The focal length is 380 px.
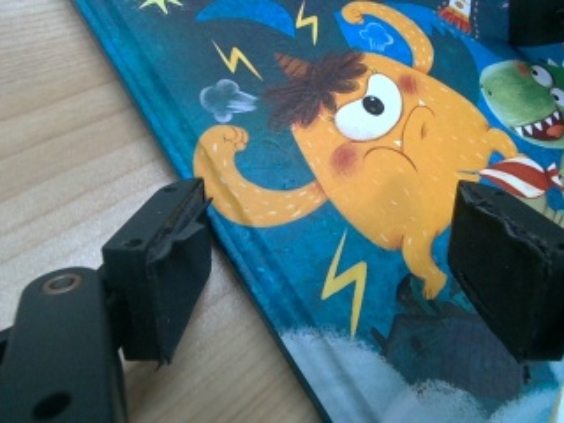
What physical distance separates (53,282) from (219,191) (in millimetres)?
44

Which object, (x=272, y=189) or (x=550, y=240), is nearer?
(x=550, y=240)

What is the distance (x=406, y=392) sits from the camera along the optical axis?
8.9 cm

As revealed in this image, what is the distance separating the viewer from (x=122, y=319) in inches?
2.67

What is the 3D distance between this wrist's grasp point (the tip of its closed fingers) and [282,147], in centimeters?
1.8

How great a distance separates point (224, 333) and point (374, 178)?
0.061 metres

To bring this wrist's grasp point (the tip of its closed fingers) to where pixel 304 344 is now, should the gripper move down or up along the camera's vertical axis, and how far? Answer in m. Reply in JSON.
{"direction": "down", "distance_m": 0.039}

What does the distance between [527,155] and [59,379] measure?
160mm

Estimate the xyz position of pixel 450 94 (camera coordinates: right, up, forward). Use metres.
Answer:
(0.067, 0.046, 0.146)

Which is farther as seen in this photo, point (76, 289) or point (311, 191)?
point (311, 191)

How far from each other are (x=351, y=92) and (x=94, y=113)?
0.081 metres

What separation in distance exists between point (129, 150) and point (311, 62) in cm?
6.6

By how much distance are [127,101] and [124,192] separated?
0.032m

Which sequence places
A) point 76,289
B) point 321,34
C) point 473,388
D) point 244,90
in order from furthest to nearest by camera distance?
point 321,34 → point 244,90 → point 473,388 → point 76,289

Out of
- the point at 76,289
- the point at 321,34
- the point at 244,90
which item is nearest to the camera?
the point at 76,289

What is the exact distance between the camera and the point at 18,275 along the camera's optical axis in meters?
0.095

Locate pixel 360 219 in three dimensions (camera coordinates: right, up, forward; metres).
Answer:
(0.022, -0.002, 0.105)

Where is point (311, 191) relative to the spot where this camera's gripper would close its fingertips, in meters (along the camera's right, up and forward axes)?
(-0.004, 0.001, -0.002)

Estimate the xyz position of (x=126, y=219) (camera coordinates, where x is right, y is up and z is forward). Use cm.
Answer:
(-4.2, -0.2, 10.7)

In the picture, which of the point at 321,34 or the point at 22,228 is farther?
the point at 321,34

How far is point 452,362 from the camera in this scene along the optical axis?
9.4cm

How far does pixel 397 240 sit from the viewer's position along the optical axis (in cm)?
10.5

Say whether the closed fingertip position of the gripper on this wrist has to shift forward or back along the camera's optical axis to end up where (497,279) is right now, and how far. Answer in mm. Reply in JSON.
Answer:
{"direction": "back", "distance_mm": 30}

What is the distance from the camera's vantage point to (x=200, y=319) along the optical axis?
10.0 cm

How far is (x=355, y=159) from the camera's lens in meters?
0.115

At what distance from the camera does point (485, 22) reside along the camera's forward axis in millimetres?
176

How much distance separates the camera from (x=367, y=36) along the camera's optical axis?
0.150 m
